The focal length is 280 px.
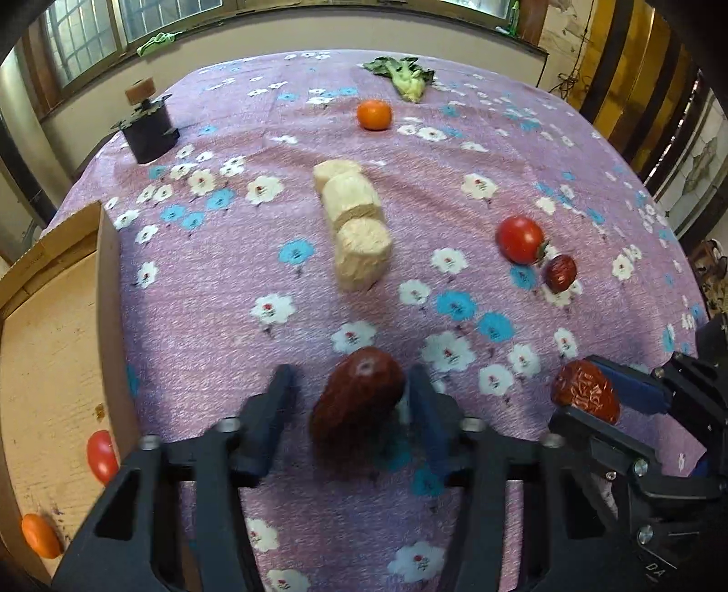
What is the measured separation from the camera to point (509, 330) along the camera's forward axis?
0.452 feet

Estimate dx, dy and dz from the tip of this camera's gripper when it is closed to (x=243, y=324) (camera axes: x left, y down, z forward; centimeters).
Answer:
(5.4, -2.2, 0.6)

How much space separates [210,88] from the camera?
32.0 cm

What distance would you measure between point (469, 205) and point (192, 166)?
22.1cm

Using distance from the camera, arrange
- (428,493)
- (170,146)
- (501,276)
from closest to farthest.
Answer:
(428,493)
(501,276)
(170,146)

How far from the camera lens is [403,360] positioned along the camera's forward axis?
13.0 cm

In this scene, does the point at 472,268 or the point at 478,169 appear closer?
the point at 472,268

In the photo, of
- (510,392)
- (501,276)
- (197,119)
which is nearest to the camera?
(510,392)

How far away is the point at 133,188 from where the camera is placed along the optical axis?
19.5 cm

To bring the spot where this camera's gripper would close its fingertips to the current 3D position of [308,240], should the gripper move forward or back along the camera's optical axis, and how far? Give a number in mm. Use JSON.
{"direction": "forward", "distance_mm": 32}

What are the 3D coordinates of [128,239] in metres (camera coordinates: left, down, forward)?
(0.174, -0.046, 0.166)

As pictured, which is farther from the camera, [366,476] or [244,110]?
[244,110]

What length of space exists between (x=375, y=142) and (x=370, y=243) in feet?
0.458

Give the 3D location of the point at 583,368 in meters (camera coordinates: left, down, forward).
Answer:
(-0.098, 0.029, 0.084)

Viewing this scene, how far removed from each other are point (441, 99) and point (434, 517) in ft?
1.361

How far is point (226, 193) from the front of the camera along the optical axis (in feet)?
0.601

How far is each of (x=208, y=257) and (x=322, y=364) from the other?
98mm

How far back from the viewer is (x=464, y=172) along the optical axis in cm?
18.2

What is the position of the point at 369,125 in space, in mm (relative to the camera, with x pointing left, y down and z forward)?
(-18, -157, 220)

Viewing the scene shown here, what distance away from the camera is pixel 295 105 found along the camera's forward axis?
0.256 meters

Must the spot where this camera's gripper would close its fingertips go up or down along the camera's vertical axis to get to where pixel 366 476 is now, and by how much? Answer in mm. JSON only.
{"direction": "down", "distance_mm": 42}

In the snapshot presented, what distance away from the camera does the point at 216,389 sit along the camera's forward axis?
0.120 m

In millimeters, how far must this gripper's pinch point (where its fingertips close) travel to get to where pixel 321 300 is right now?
39

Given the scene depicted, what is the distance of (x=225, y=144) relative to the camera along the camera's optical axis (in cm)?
21.6

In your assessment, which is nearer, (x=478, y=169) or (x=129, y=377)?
(x=129, y=377)

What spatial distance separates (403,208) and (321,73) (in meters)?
0.331

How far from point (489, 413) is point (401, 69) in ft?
1.409
